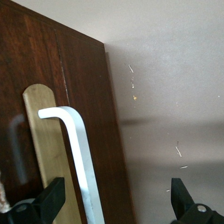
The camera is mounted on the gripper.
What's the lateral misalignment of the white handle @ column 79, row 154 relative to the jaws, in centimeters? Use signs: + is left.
2.7
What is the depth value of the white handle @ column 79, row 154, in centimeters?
13.4
